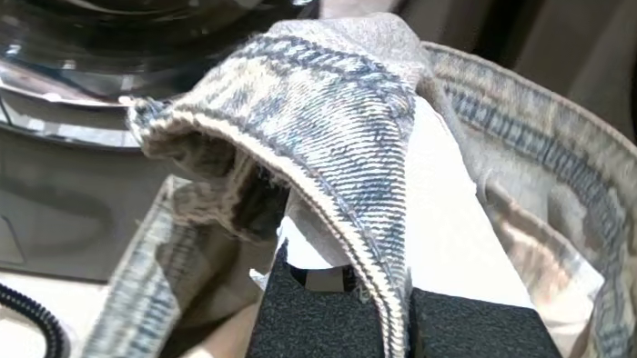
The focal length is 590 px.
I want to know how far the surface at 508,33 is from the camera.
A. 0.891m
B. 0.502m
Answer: B.
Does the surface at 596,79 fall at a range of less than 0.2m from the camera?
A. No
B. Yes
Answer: A.
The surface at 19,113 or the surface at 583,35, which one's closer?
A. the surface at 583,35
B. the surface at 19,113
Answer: A.
